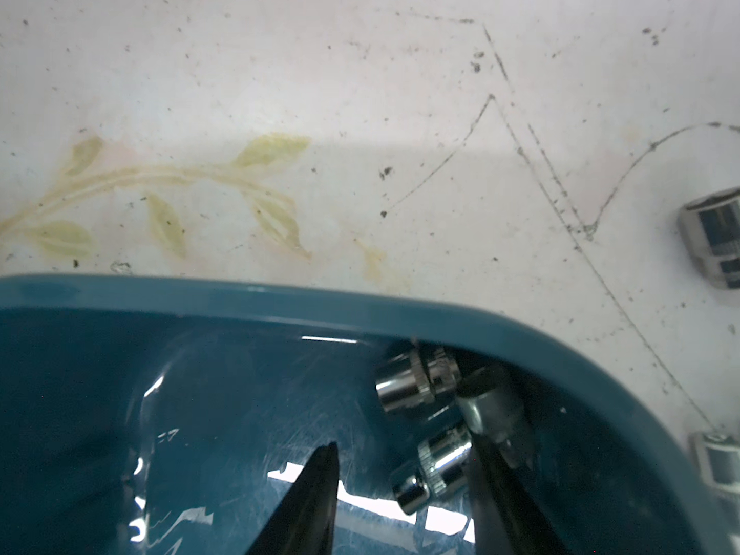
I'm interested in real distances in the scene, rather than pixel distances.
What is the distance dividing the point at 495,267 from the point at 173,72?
0.454 ft

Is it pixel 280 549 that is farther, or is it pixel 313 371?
pixel 313 371

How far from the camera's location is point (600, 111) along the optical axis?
110mm

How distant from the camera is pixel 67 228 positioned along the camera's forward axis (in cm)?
14.3

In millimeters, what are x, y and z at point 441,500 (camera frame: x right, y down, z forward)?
(24, 68, 113)

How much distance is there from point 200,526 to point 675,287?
0.181 meters

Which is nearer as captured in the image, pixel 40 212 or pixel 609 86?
pixel 609 86

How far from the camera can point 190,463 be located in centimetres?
13.1

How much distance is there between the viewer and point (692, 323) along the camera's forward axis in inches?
4.13

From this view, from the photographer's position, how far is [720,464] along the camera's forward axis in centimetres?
9.5

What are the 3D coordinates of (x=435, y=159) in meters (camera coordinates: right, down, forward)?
(0.024, -0.039, 0.119)

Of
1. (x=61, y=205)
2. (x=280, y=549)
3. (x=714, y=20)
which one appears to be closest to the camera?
(x=280, y=549)

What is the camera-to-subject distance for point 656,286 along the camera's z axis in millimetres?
107

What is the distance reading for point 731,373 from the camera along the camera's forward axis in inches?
4.05

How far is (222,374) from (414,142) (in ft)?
0.338

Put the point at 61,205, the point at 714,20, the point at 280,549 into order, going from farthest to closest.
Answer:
the point at 61,205 > the point at 714,20 > the point at 280,549

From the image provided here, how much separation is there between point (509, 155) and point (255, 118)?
0.093 m

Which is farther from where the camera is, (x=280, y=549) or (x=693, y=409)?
(x=693, y=409)

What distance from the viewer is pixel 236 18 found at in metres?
0.132

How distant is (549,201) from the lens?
11.3cm

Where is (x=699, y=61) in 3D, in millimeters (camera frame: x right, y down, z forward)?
(111, -68, 104)

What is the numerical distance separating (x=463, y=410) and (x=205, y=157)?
0.409 ft
